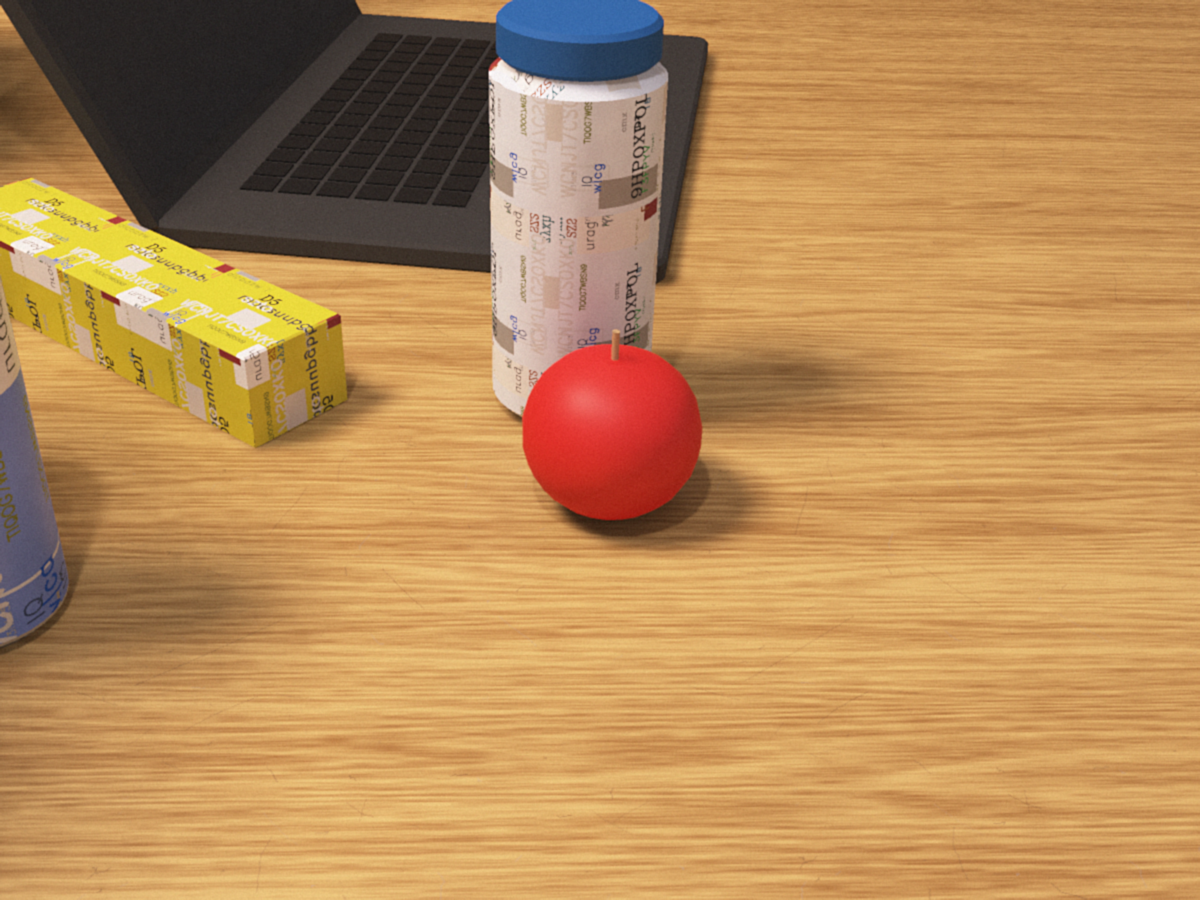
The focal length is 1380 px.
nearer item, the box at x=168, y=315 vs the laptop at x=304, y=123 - The box.
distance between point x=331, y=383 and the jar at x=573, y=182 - 12.8 centimeters.
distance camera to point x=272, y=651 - 40.9 centimeters.
